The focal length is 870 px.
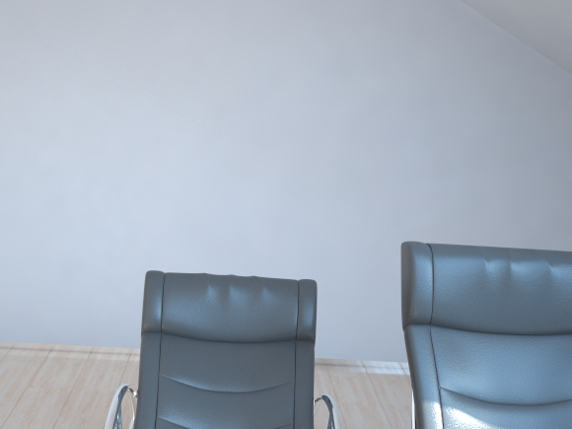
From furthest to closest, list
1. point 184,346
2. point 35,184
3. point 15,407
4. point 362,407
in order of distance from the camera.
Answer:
point 35,184
point 362,407
point 15,407
point 184,346

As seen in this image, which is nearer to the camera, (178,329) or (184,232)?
(178,329)

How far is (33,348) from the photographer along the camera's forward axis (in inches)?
215

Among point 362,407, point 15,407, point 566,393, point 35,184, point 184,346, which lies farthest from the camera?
point 35,184

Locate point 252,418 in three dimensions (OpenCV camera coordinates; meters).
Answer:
(-0.13, 0.78, 3.31)

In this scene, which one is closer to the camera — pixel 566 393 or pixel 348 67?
pixel 566 393

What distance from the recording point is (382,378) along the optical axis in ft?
17.8

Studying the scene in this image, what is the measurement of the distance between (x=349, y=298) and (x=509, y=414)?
261 cm

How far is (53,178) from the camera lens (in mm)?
5299

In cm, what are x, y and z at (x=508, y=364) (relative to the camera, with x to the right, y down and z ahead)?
(77, 52, 304)

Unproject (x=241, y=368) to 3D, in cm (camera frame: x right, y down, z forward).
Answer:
(-18, 62, 349)

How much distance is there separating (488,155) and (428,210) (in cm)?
50

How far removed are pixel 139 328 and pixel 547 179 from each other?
2.72m

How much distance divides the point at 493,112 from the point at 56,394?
307 centimetres

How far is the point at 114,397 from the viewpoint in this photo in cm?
300

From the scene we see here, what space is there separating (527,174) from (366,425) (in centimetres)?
193

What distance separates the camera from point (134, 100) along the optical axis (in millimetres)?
5253

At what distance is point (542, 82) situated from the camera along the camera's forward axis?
17.7 ft

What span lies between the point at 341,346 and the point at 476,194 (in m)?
1.28

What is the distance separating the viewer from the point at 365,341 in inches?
220

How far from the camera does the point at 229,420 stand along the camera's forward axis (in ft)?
10.8

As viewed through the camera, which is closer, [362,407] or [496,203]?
[362,407]

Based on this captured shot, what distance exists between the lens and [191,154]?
5328 millimetres
